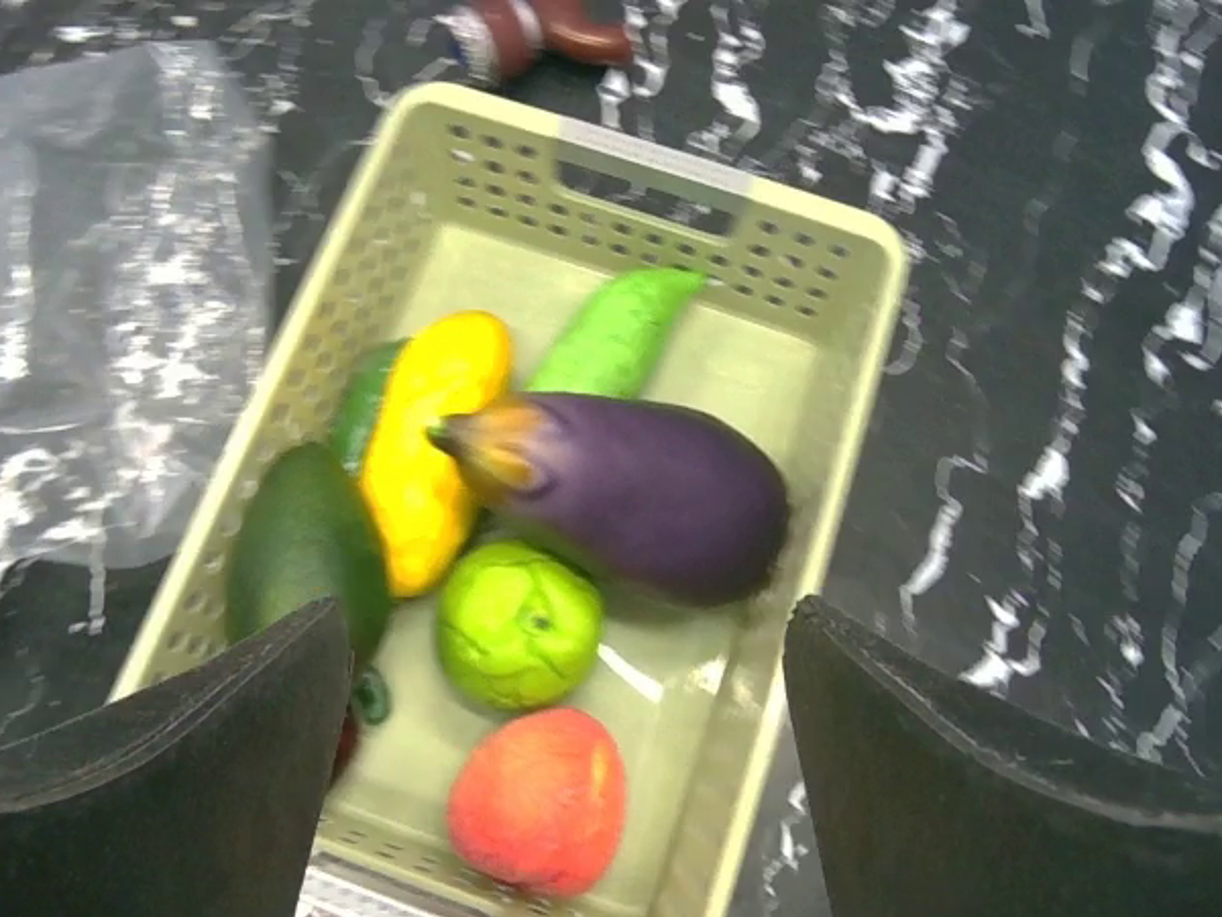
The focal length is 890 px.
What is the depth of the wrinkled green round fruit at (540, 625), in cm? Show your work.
Physical size ≈ 6.2 cm
Edges: (438, 625), (601, 625)
Apparent size = 601 - 438 = 163 px
Distance = focal length * physical size / apparent size = 890 * 6.2 / 163 = 33.9 cm
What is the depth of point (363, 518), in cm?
32.7
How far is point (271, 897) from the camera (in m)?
0.110
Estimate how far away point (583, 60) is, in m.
0.438
